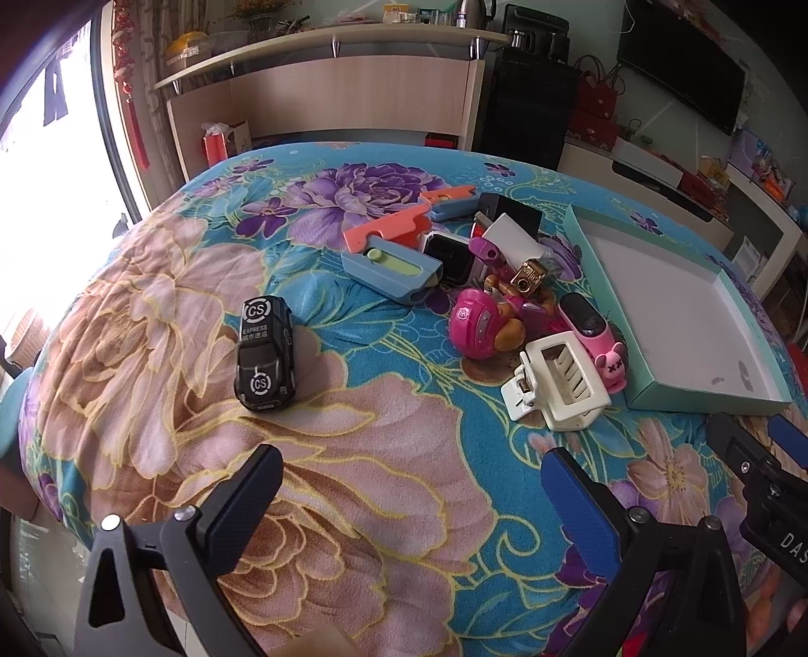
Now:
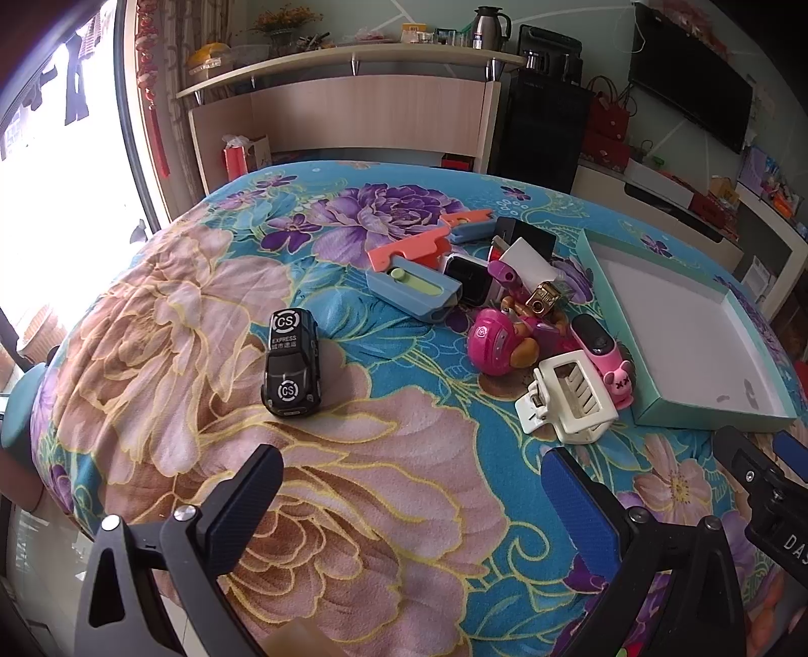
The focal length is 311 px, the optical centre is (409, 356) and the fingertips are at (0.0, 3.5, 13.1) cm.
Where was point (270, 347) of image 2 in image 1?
[242, 339]
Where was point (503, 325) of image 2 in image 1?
[486, 306]
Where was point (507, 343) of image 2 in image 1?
[490, 325]
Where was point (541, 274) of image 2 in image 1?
[526, 251]
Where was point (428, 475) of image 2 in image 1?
[409, 468]
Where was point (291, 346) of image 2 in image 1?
[263, 336]
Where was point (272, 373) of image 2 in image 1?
[244, 365]
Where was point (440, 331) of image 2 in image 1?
[420, 313]
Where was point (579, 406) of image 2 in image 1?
[569, 390]
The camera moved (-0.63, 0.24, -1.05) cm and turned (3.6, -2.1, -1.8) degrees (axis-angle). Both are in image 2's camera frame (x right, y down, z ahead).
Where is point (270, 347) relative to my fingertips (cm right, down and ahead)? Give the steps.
Same point in image 1: (242, 339)
Lens distortion: too large to triangulate
Depth ≈ 16.4 cm
Right of the camera ≈ -7.9 cm
Down from the camera ≈ -0.5 cm
From the fingertips = (right, down, depth) - fingertips = (-7.9, -0.5, 16.4) - (0.0, 3.5, 13.1) = (-7.9, -4.0, 3.3) cm
Is that point where the fingertips would close? no
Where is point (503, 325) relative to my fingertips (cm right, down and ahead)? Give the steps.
Same point in image 1: (486, 306)
Lens distortion: small
With the camera's turn undone = (486, 306) rotated by (-3.6, 2.1, 1.8) degrees = (499, 328)
Parallax in x = 499 - 503 = -4 px, too small to triangulate
Depth ≈ 17.0 cm
Right of the camera ≈ 5.3 cm
Down from the camera ≈ -1.8 cm
From the fingertips = (right, down, depth) - fingertips = (5.3, -1.8, 17.0) - (0.0, 3.5, 13.1) = (5.3, -5.3, 3.9) cm
Is that point where the fingertips would close? no
